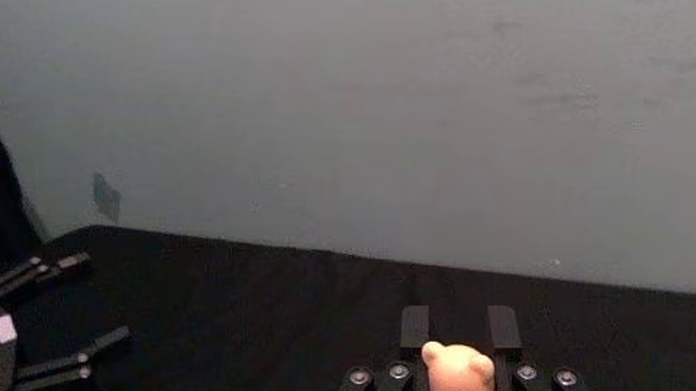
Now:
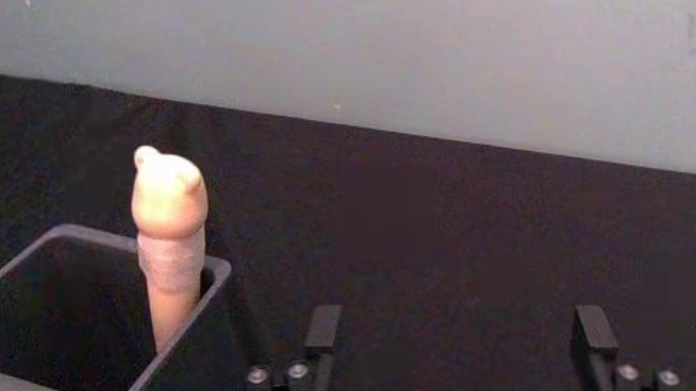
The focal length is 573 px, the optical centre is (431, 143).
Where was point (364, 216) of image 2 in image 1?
[609, 382]
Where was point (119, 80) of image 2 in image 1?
[355, 244]
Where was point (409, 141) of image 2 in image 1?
[637, 295]
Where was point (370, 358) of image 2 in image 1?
out of view
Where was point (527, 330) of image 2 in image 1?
out of view
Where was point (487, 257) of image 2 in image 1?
out of view
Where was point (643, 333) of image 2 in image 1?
out of view
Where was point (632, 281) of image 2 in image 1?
out of view
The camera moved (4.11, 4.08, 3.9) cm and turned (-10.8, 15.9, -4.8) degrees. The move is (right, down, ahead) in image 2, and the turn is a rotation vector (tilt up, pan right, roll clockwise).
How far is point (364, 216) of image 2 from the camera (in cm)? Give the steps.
Same point in image 1: (609, 382)
Lens distortion: small
Corrected for the turn = (609, 382) rotated by (10.8, -15.9, 4.8) degrees = (425, 262)
Disparity in x = 425 − 364 = 61 px
Pixels from centre = 425 − 431 = -6 px
Depth = (focal length × move right − pixels from centre × move ahead) / disparity = (573 × 4.11 − (-6) × 3.9) / 61 = (2355.03 − (-23.4)) / 61 = 2378.43 / 61 = 39.0 cm
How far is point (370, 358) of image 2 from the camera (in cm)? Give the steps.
Same point in image 1: out of view, so can't triangulate
Depth by eye ≈ 29.3 cm
